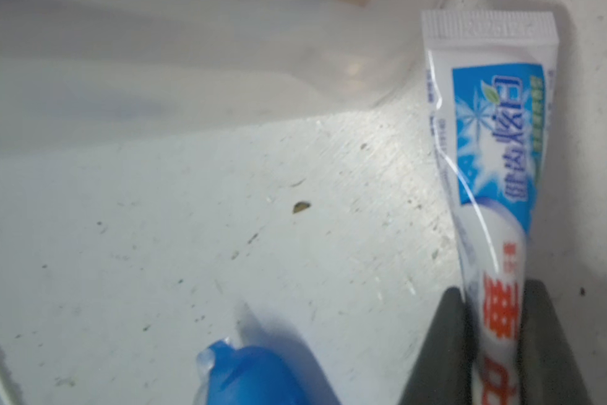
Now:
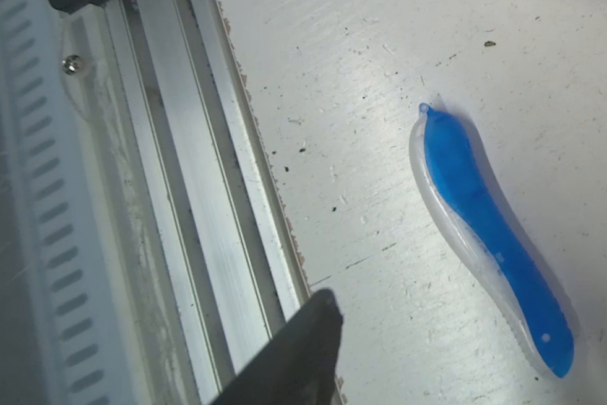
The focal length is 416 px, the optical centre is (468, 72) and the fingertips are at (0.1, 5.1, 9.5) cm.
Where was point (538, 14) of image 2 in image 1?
[364, 139]
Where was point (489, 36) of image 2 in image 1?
[298, 194]
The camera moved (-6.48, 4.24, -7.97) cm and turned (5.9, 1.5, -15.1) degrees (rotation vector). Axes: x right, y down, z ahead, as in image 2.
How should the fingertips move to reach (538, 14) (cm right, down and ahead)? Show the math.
Same point in image 1: (364, 139)
Lens distortion: small
Without the rotation = (364, 139) rotated by (-5.9, -1.5, 15.1) degrees = (330, 152)
Disparity in x = 330 − 538 = -208 px
Pixels from centre = 330 − 468 = -138 px
Depth = (focal length × move right − pixels from centre × move ahead) ÷ disparity = (416 × (-6.48) − (-138) × (-7.97)) ÷ (-208) = (-2695.68 − 1099.86) ÷ (-208) = -3795.54 ÷ (-208) = 18.2 cm
Right of the camera ≈ 3.1 cm
Down from the camera ≈ -2.4 cm
From the fingertips = (right, down, depth) − fingertips = (3.1, -2.4, 18.2) − (0.1, 5.1, 9.5) = (3.0, -7.5, 8.7) cm
Is that point where the fingertips would close? no
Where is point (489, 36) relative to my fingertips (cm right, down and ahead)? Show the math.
Same point in image 1: (298, 194)
Lens distortion: small
Without the rotation = (298, 194) rotated by (-5.9, -1.5, 15.1) degrees = (247, 190)
Disparity in x = 247 − 489 = -242 px
Pixels from centre = 247 − 468 = -221 px
Depth = (focal length × move right − pixels from centre × move ahead) ÷ disparity = (416 × (-6.48) − (-221) × (-7.97)) ÷ (-242) = (-2695.68 − 1761.37) ÷ (-242) = -4457.05 ÷ (-242) = 18.4 cm
Right of the camera = (x − centre x) × depth ÷ focal length = (489 − 468) × 18.4 ÷ 416 = 0.9 cm
Down from the camera = (y − centre y) × depth ÷ focal length = (36 − 72) × 18.4 ÷ 416 = -1.6 cm
From the fingertips = (right, down, depth) − fingertips = (0.9, -1.6, 18.4) − (0.1, 5.1, 9.5) = (0.8, -6.7, 8.9) cm
Is that point where the fingertips would close? no
